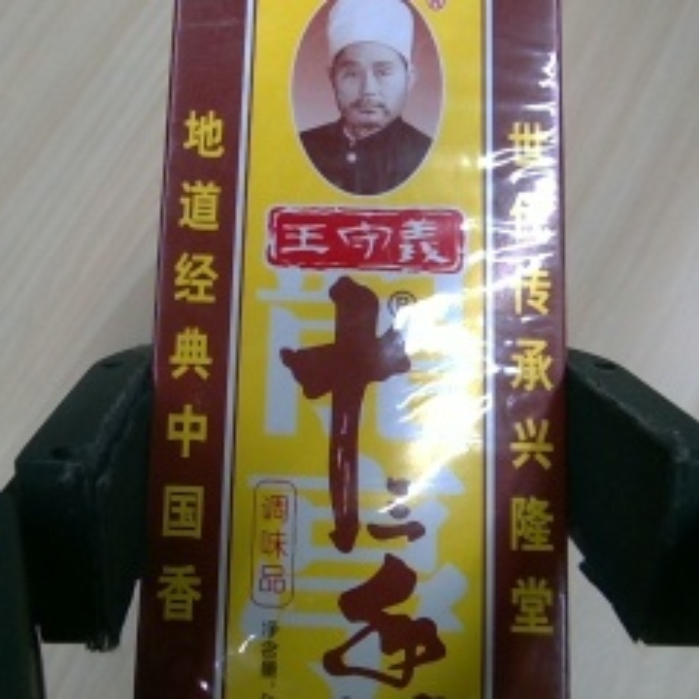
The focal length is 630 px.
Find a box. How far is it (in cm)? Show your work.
Pixel: (356, 575)
Edges: (155, 349), (563, 349)
Size in the image = 563 - 155 = 408 px
Real size ≈ 5.2 cm
Distance from the camera = focal length * real size / size in the image = 630 * 5.2 / 408 = 8.0 cm
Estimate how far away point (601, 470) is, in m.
0.07
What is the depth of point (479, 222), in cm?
8.3
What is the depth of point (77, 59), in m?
0.23
